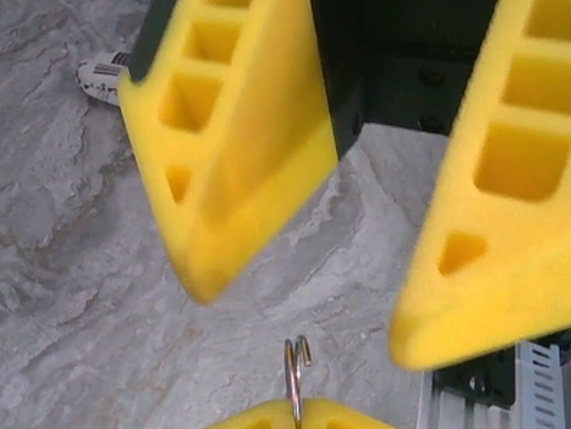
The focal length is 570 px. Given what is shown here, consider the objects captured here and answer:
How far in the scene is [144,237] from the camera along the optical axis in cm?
48.1

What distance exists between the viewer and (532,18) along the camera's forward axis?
0.081 metres

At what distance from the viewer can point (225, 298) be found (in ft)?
1.526

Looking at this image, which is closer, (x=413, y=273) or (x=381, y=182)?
(x=413, y=273)

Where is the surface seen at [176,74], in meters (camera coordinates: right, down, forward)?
(-0.018, -0.024, 0.096)

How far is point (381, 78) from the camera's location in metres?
0.140

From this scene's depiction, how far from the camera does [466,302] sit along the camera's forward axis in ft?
0.229

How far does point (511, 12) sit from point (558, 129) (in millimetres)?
19

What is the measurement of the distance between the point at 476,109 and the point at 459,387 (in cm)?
42.6

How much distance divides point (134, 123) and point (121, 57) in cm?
50.1

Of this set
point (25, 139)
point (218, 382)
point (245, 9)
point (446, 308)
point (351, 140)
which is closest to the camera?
point (446, 308)

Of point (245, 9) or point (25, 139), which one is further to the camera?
point (25, 139)

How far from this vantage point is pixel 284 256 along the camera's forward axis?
503 mm

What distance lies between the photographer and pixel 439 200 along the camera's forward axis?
0.245ft

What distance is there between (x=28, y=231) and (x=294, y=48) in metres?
0.414

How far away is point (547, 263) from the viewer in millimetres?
69

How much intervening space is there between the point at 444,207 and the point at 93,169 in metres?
0.481

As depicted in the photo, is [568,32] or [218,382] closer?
[568,32]

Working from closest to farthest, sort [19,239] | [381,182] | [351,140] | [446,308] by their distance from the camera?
[446,308]
[351,140]
[19,239]
[381,182]

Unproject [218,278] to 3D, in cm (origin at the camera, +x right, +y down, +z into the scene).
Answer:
(-1.2, 1.1, 9.7)

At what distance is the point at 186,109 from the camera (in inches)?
3.97

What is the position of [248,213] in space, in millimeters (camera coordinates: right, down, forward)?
(-7, 0, 102)
